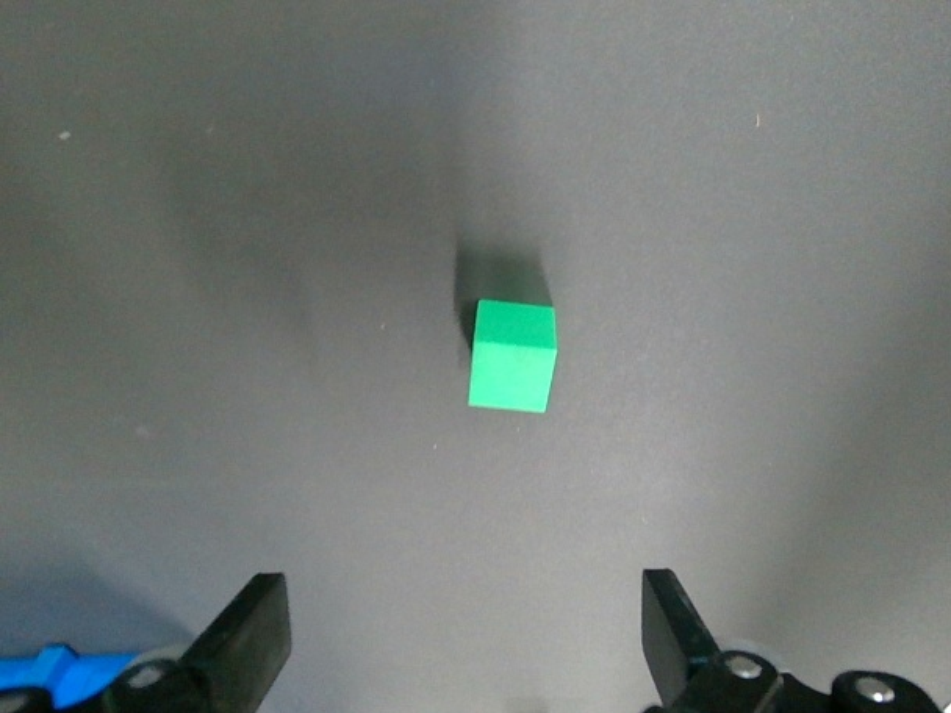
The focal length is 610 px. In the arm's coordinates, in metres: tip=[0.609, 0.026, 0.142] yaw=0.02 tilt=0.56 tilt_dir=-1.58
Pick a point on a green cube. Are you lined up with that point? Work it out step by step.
Green cube: pixel (512, 335)
Where the gripper would land: (483, 362)
Gap right in the image ≈ 0.012 m
Gap up in the image ≈ 0.010 m
Image right, in the arm's axes = (cos(yaw), sin(yaw)) = (cos(0.02), sin(0.02)) = (1.000, 0.020)
Image up, in the arm's axes = (-sin(yaw), cos(yaw)) = (-0.020, 1.000)
Move = gap right × image right + gap up × image up = 0.012 × (1.000, 0.020) + 0.010 × (-0.020, 1.000) = (0.012, 0.010) m
Target = tip + move = (0.609, 0.026) + (0.012, 0.010) = (0.621, 0.036) m
Distance to move = √(0.012² + 0.010²) = 0.016 m
Lined up (within 0.02 m)? 0.016 < 0.02, so yes
